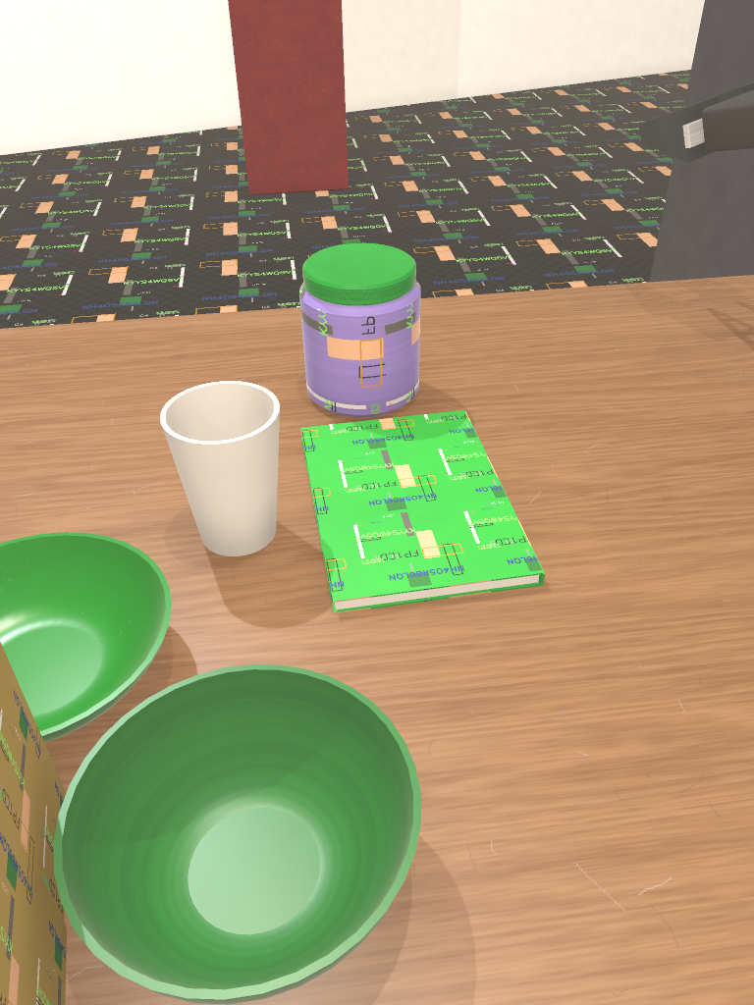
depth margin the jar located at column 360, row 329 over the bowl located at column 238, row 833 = 21.9 centimetres.
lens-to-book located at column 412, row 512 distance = 52.7 centimetres.
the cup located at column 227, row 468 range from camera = 46.2 centimetres.
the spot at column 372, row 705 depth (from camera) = 35.7 centimetres.
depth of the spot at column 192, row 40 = 350.5 centimetres.
